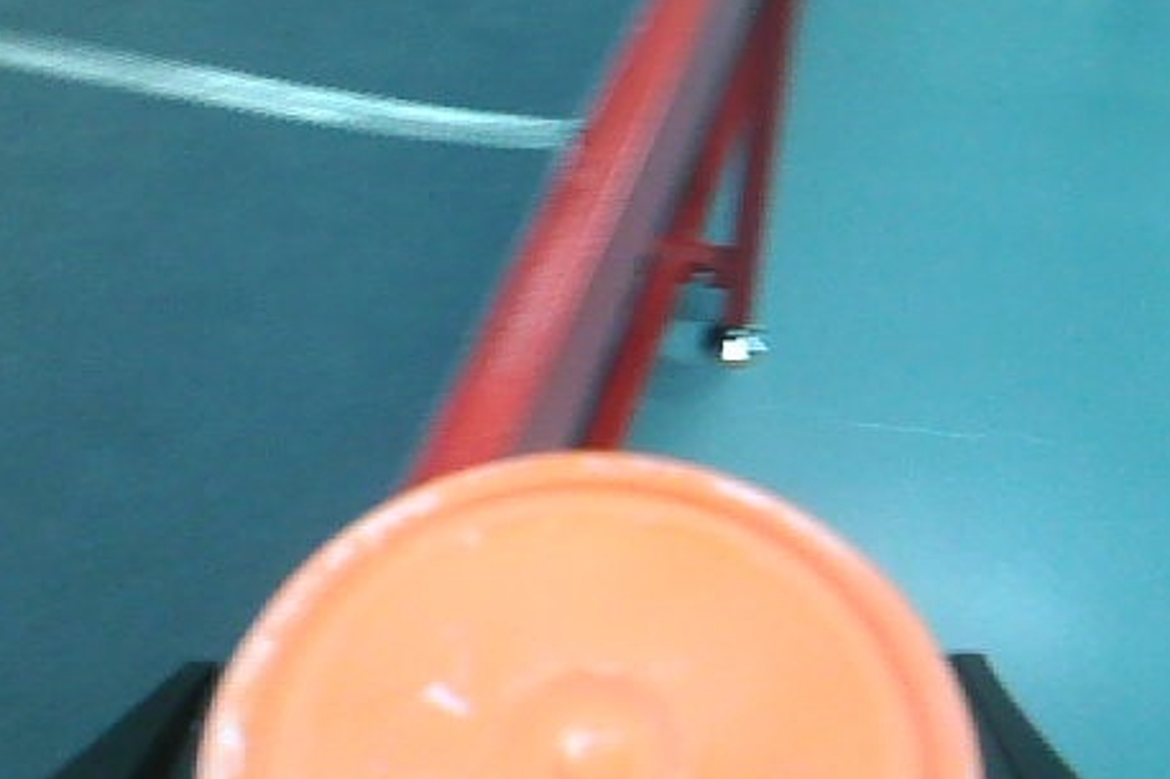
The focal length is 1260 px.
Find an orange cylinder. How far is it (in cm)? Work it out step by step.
Location: (588, 757)
Edges: (203, 750), (974, 750)
Size in the image = 974 − 203 = 771 px
Real size ≈ 5.5 cm
Depth = focal length × real size / size in the image = 1260 × 5.5 / 771 = 9.0 cm
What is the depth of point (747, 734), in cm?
9.2
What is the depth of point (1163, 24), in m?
2.04
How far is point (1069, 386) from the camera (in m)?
1.57
